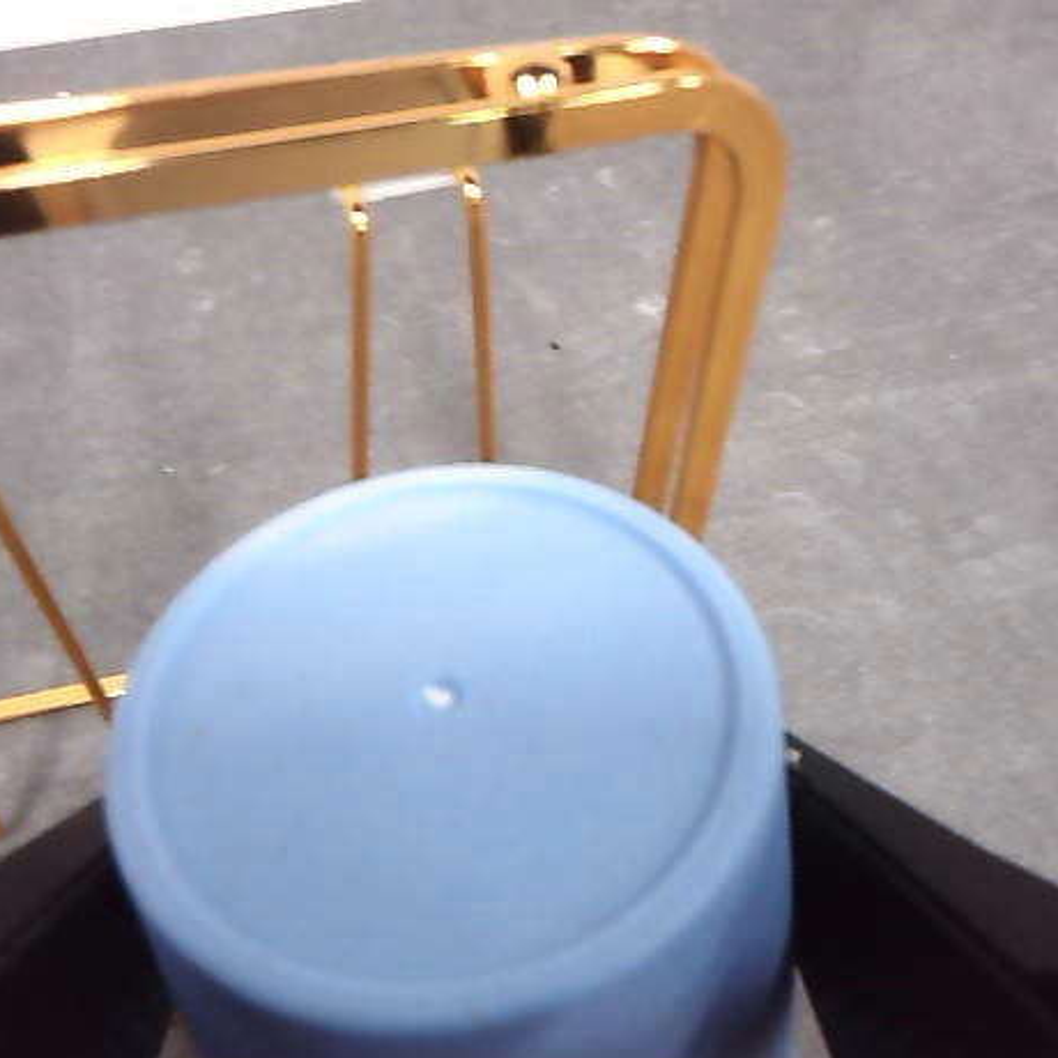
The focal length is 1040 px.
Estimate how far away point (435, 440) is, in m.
0.328
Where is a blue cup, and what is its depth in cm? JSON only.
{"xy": [449, 815], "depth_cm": 8.1}
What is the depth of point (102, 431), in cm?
33.0
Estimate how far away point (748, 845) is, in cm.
7.8
